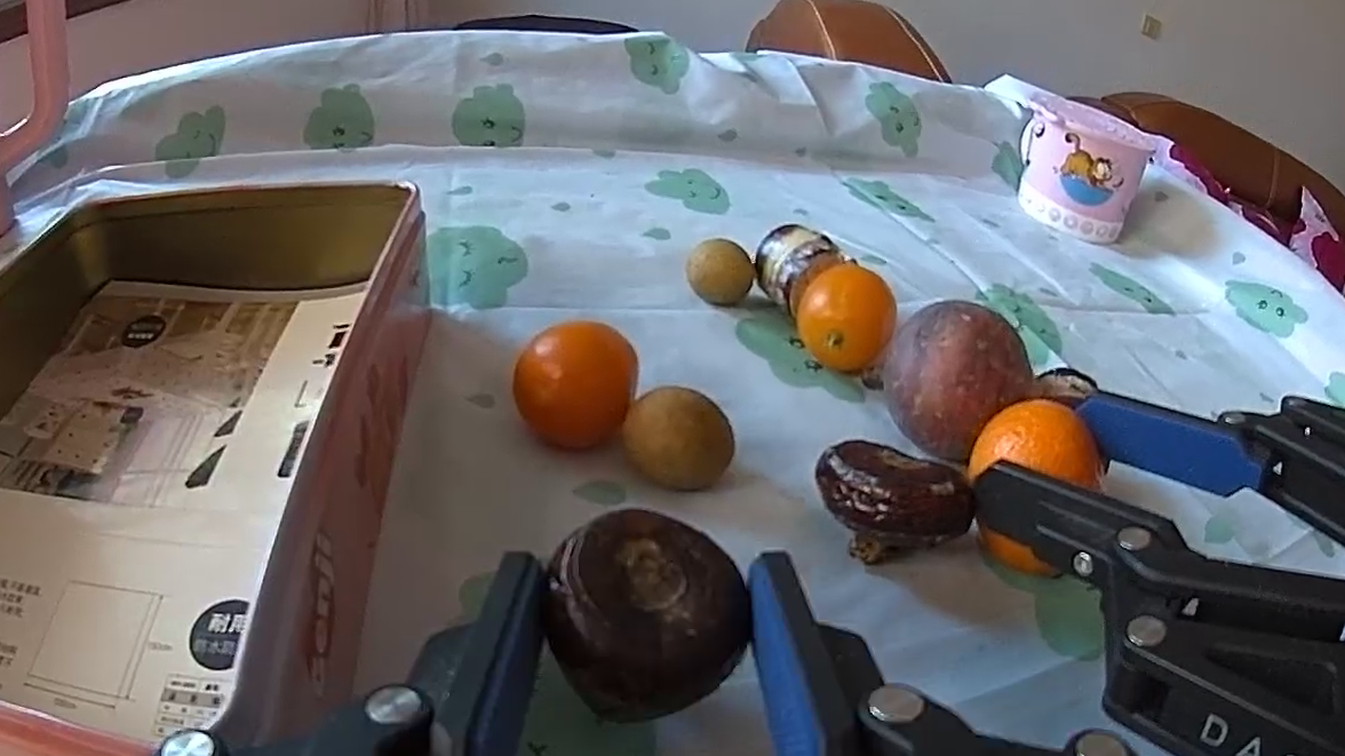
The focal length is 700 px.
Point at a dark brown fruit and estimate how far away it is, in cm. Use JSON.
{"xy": [649, 617], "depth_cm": 10.9}
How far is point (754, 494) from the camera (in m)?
0.18
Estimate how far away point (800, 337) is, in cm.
25.4
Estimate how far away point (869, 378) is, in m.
0.24
